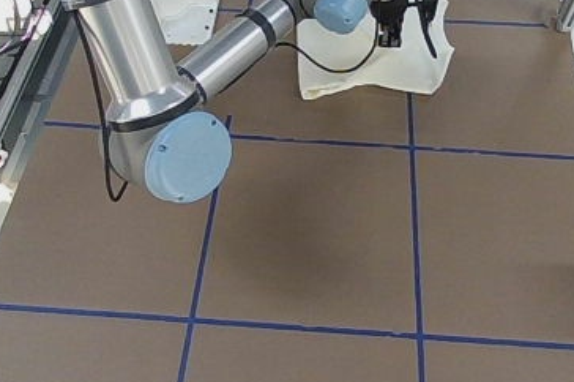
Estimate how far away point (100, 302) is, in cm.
103.5
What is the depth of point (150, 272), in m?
1.07
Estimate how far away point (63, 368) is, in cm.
96.9
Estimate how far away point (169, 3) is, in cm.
141.0
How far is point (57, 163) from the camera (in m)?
1.21
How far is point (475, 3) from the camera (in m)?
1.50
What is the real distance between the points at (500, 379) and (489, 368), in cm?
2.3
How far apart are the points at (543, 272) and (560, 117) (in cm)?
38.3
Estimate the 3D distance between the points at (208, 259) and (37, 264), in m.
0.32
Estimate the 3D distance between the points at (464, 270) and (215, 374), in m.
0.48
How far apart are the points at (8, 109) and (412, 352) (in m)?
1.86
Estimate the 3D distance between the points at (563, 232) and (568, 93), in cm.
36.5
